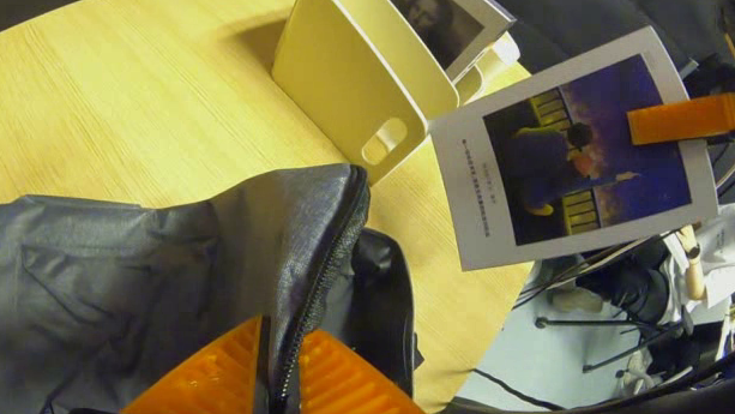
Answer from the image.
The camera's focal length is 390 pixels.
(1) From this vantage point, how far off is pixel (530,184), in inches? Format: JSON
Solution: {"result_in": 11}
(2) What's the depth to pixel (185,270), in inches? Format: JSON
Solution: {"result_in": 12}
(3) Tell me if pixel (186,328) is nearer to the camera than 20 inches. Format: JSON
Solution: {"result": true}
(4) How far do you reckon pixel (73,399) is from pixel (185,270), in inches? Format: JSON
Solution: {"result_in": 6}
